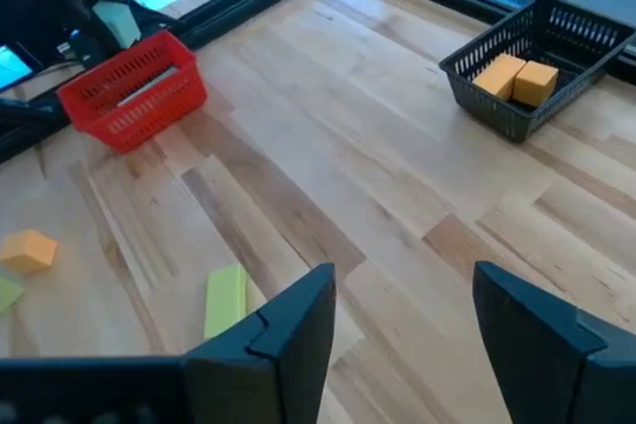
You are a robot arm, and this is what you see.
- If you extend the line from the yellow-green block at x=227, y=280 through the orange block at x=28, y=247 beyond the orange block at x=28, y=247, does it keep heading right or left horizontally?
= left
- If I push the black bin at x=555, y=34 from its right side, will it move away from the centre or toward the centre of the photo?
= toward the centre
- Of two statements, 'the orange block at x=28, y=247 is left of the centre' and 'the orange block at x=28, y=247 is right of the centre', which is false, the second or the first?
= the second
